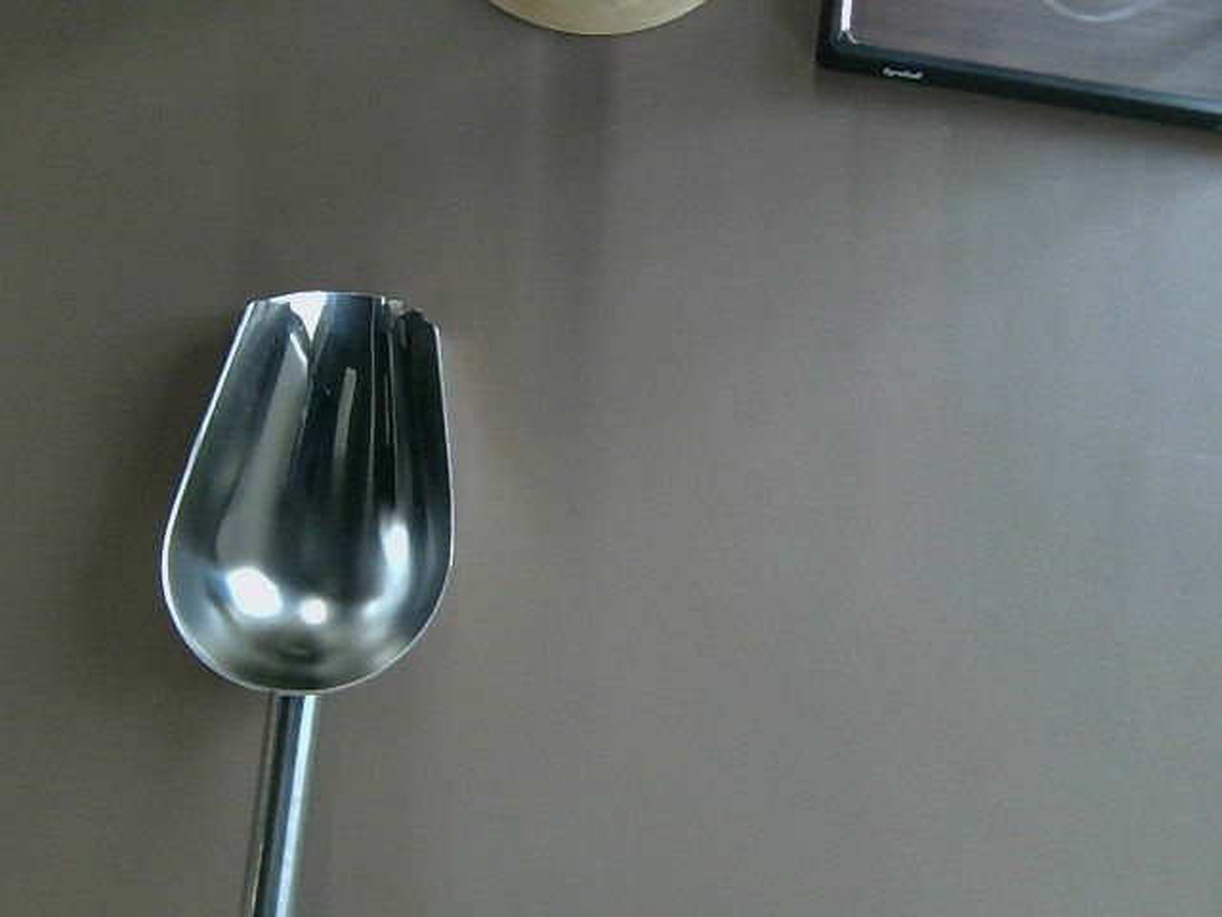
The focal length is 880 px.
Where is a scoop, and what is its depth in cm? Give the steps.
Location: (308, 553)
Edge pixels: (162, 555), (414, 639)
Apparent size = √((414 - 162)² + (639 - 555)²) = 266 px
Physical size ≈ 9.0 cm
Depth = focal length × physical size / apparent size = 880 × 9.0 / 266 = 29.8 cm
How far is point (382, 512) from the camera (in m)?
0.327
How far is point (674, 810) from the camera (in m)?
0.355
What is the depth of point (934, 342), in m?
0.361
